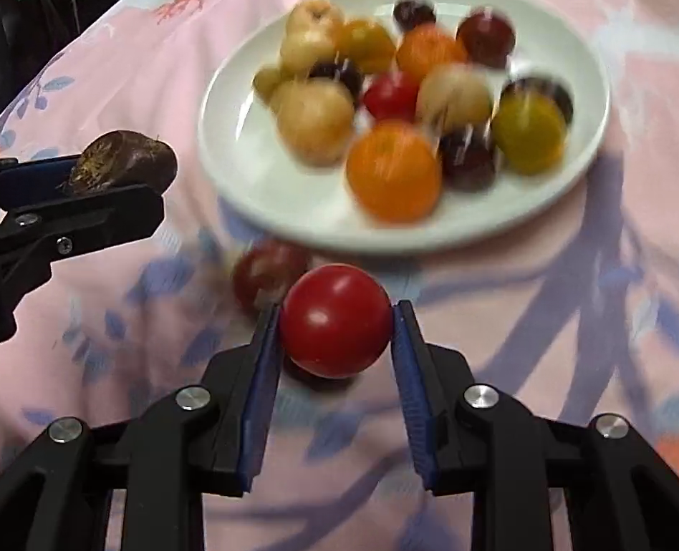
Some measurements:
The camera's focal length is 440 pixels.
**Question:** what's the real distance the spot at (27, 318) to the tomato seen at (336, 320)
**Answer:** 9.9 inches

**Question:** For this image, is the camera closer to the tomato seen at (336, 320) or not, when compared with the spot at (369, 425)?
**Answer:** Yep.

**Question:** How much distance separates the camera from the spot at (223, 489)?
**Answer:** It's about 2.7 inches away.

